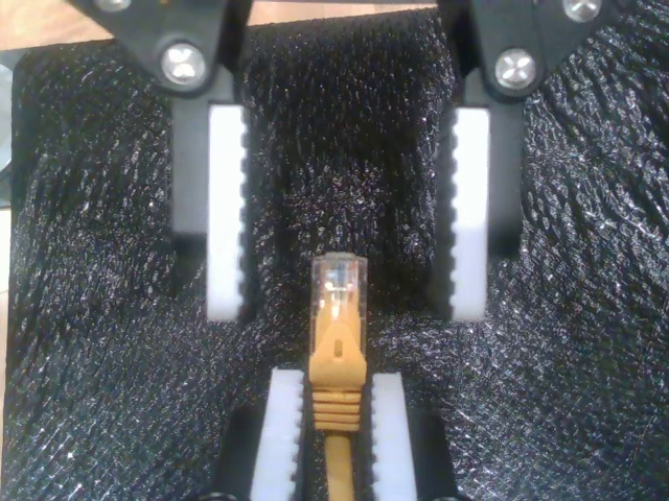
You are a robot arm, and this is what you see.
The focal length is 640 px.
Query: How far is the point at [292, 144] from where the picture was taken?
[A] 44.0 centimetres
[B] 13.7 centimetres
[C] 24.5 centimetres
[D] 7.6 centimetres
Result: A
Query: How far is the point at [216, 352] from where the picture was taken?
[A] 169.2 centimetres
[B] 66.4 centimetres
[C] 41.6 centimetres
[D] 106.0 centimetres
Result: C
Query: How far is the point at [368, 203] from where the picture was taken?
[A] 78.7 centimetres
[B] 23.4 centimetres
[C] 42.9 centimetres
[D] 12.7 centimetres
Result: C
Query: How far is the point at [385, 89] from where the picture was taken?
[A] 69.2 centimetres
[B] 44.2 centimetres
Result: B
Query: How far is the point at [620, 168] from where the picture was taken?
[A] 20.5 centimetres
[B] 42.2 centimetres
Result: B
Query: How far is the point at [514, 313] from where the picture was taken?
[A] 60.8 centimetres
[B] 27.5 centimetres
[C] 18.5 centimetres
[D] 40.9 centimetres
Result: D
